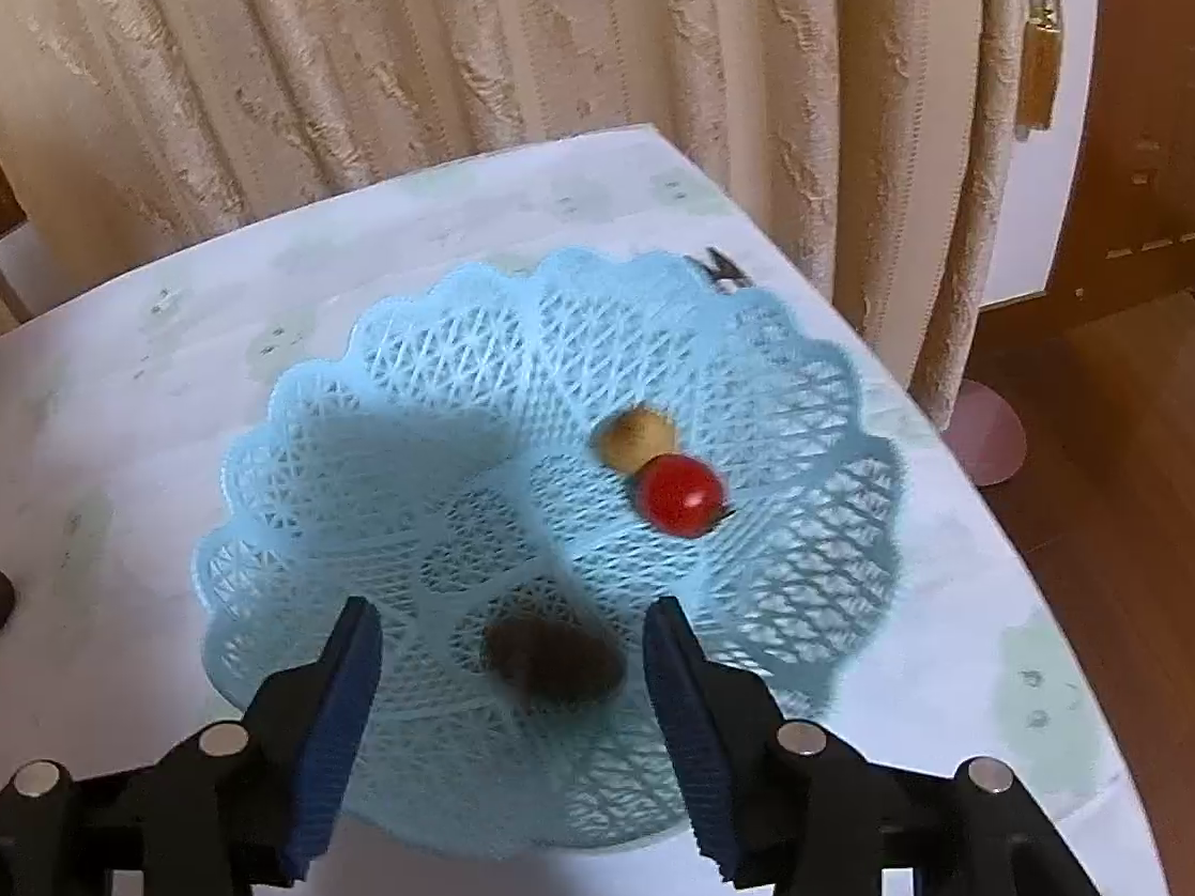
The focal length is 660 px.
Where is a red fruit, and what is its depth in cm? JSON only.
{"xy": [683, 498], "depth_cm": 20.8}
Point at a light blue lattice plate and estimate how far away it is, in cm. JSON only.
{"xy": [427, 475], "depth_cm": 25.8}
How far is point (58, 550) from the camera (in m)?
0.29
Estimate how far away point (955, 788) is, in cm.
6.1
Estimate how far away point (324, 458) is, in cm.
24.2
